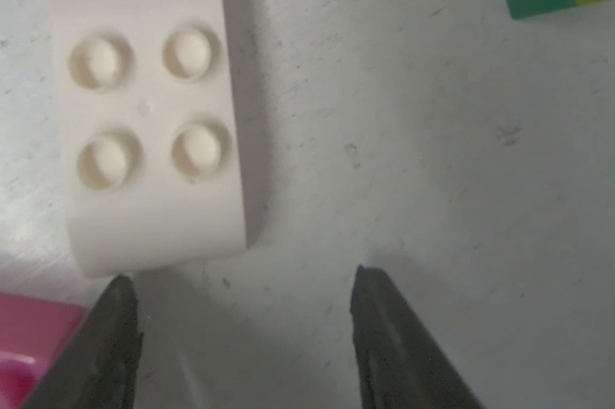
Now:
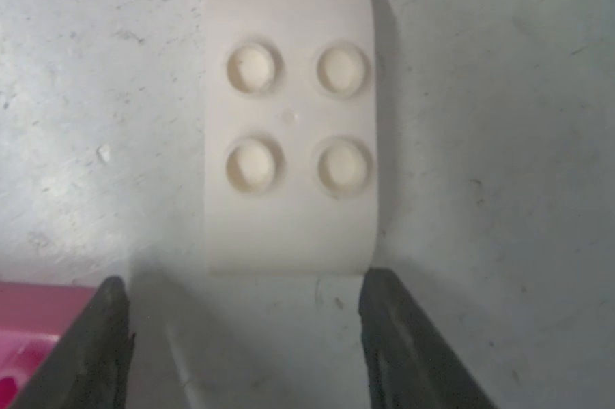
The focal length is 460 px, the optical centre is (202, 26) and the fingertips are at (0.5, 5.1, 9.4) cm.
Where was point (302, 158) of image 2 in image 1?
[159, 147]
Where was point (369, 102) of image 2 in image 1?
[223, 82]
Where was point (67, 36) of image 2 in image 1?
out of view
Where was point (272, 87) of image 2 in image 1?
[121, 80]
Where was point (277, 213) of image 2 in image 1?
[137, 205]
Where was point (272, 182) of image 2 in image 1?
[128, 174]
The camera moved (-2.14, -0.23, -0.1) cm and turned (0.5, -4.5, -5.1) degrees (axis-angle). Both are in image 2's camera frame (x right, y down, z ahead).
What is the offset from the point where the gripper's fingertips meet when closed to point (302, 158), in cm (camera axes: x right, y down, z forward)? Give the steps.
In image 1: (159, 147)
Lens distortion: small
Without the rotation = (159, 147) rotated by (-0.5, 4.5, 5.1) degrees = (184, 148)
Shift in x = 184 − 302 = -118 px
Pixels from centre = 184 − 202 = -18 px
Depth = (focal length × move right − pixels from centre × move ahead) ÷ shift = (460 × (-2.14) − (-18) × (-0.1)) ÷ (-118) = (-984.4 − 1.8) ÷ (-118) = -986.2 ÷ (-118) = 8.4 cm
Right of the camera ≈ 1.8 cm
Down from the camera ≈ 2.2 cm
Offset = (right, down, depth) − fingertips = (1.8, 2.2, 8.4) − (0.5, 5.1, 9.4) = (1.3, -2.9, -1.0) cm
Is that point where the fingertips would close? no
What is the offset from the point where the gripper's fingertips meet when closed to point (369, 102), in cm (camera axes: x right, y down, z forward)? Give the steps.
In image 1: (223, 82)
Lens distortion: small
Without the rotation = (223, 82) rotated by (-0.5, 4.5, 5.1) degrees = (254, 90)
Shift in x = 254 − 369 = -115 px
Pixels from centre = 254 − 202 = 52 px
Depth = (focal length × move right − pixels from centre × move ahead) ÷ shift = (460 × (-2.14) − 52 × (-0.1)) ÷ (-115) = (-984.4 − (-5.2)) ÷ (-115) = -979.2 ÷ (-115) = 8.5 cm
Right of the camera = (x − centre x) × depth ÷ focal length = (369 − 202) × 8.5 ÷ 460 = 3.1 cm
Down from the camera = (y − centre y) × depth ÷ focal length = (102 − 26) × 8.5 ÷ 460 = 1.4 cm
Offset = (right, down, depth) − fingertips = (3.1, 1.4, 8.5) − (0.5, 5.1, 9.4) = (2.6, -3.7, -0.9) cm
Is that point where the fingertips would close? no
